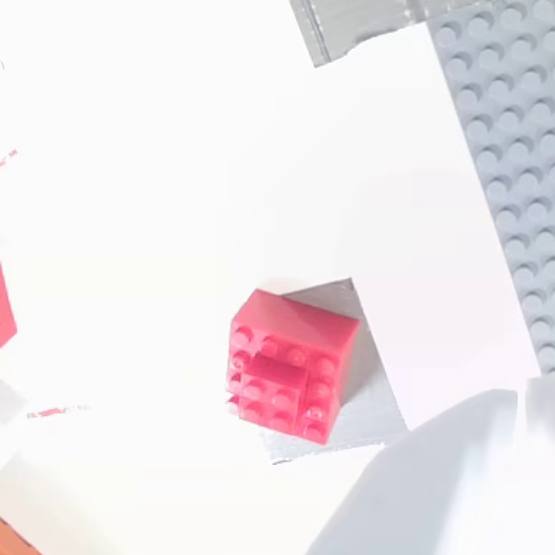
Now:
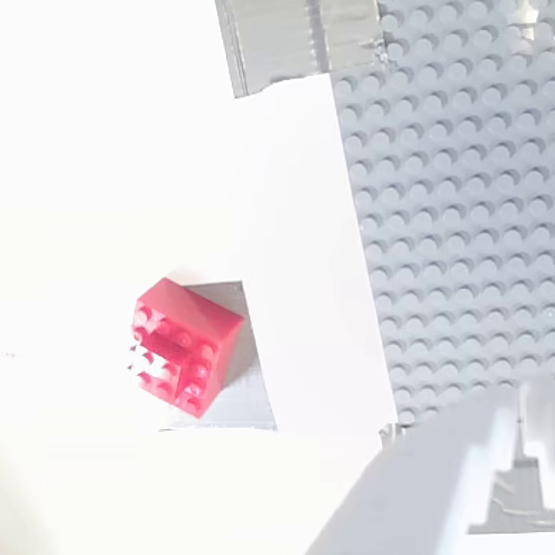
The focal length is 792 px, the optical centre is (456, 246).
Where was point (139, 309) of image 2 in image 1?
[236, 331]
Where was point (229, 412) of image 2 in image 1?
[355, 430]
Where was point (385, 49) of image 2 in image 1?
out of view
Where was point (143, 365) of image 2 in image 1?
[252, 395]
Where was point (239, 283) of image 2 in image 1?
[348, 281]
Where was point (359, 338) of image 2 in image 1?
[499, 321]
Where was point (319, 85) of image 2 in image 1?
[415, 36]
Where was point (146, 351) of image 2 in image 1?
[253, 378]
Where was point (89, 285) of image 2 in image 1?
[165, 313]
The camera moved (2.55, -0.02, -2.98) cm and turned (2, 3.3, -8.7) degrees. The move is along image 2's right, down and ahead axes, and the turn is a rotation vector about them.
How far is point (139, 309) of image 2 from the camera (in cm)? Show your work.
Match in image 1: (236, 331)
Lens distortion: too large to triangulate
Depth ≈ 22.6 cm
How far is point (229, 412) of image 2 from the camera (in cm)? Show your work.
Match in image 1: (355, 430)
Lens distortion: too large to triangulate
Depth ≈ 25.9 cm
